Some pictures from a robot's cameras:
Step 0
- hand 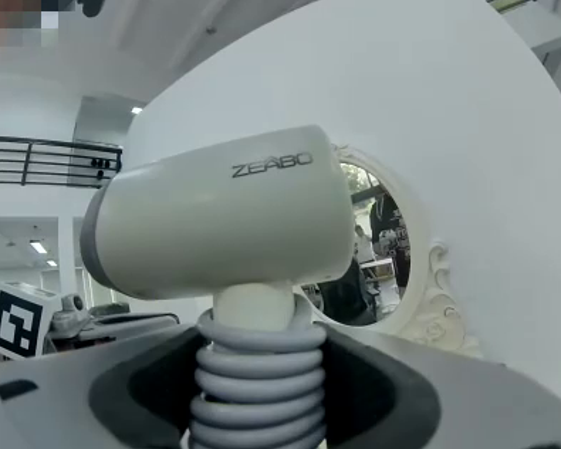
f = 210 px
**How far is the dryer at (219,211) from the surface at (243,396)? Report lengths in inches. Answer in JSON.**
{"result_in": 2.5}

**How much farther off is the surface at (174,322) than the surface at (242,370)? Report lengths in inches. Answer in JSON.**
{"result_in": 5.7}

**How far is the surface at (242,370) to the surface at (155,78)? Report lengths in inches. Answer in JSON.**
{"result_in": 219.9}

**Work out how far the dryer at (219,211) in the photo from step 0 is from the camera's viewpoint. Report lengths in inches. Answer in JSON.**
{"result_in": 2.8}

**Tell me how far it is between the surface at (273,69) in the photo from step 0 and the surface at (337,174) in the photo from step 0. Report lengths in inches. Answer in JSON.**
{"result_in": 41.0}

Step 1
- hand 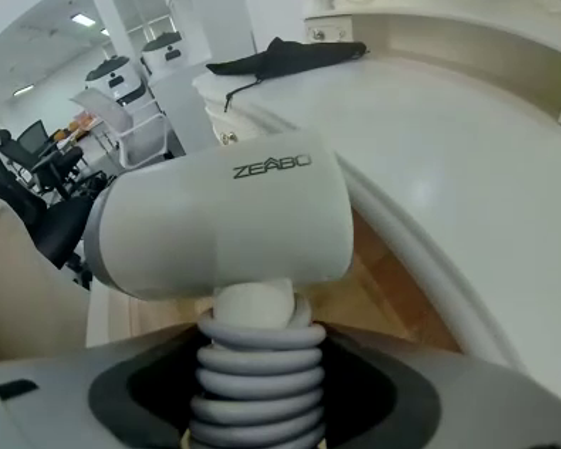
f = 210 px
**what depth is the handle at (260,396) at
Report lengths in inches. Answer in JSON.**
{"result_in": 2.4}

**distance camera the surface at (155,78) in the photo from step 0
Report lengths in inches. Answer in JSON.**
{"result_in": 145.7}

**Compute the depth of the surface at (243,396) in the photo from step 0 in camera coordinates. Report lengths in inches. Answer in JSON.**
{"result_in": 2.4}

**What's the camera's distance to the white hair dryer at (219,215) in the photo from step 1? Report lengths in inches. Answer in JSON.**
{"result_in": 2.9}

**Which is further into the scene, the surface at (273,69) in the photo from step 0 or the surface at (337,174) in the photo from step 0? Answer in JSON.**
{"result": "surface at (273,69) in the photo from step 0"}

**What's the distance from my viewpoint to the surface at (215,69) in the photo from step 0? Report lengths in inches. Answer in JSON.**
{"result_in": 45.8}

